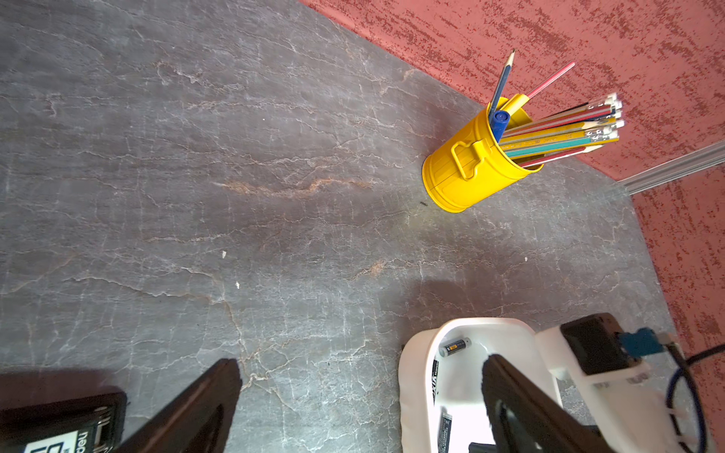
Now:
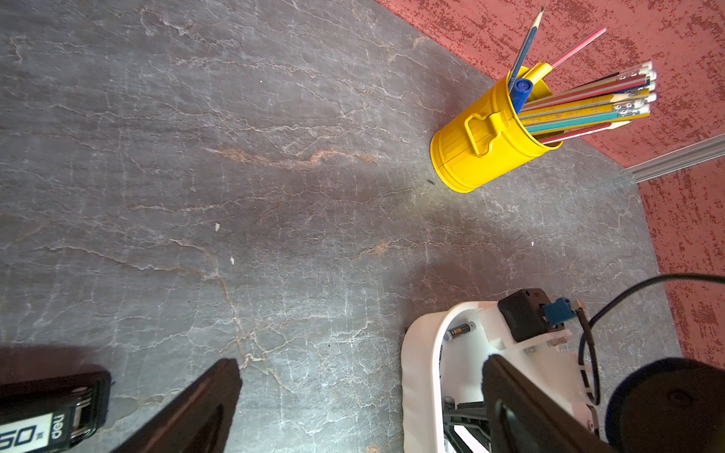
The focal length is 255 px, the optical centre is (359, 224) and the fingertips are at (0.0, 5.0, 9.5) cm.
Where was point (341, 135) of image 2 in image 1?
[338, 164]
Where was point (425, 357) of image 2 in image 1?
[419, 373]
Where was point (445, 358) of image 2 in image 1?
[441, 374]
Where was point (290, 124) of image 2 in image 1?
[290, 156]
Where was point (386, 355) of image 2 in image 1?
[384, 372]
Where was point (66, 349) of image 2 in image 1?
[88, 372]
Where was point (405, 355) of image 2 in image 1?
[402, 372]
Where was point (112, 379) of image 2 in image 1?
[128, 400]
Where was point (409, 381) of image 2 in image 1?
[405, 397]
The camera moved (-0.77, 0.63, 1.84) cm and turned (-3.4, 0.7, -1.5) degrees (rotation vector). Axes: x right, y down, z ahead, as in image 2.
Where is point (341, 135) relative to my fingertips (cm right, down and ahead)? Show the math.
Same point in image 1: (338, 164)
Lens distortion: small, but non-square pixels can throw off triangulation
Depth by eye ≈ 28.9 cm
Right of the camera ≈ -2.0 cm
Down from the camera ≈ -9.5 cm
From the fingertips = (right, down, depth) - fingertips = (-2.0, -9.5, 28.9) - (0.0, 5.0, 9.5) = (-2.0, -14.5, 19.4) cm
If I closed now, would that point be between the fingertips? no
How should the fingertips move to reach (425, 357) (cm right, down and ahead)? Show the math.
Same point in image 1: (419, 373)
Lens distortion: small
Corrected for the turn = (419, 373) rotated by (3.4, -0.7, 1.5) degrees = (410, 354)
Shift in x = 410 - 425 = -15 px
Pixels from centre = 410 - 359 = 51 px
Depth = (focal length × move right - pixels from centre × move ahead) / shift = (255 × (-0.77) - 51 × 1.84) / (-15) = (-196.35 - 93.84) / (-15) = -290.19 / (-15) = 19.3 cm
Right of the camera ≈ 5.0 cm
Down from the camera ≈ 9.4 cm
From the fingertips = (right, down, depth) - fingertips = (5.0, 9.4, 19.3) - (0.0, 5.0, 9.5) = (5.0, 4.4, 9.8) cm
If I closed now, would that point be between the fingertips? no
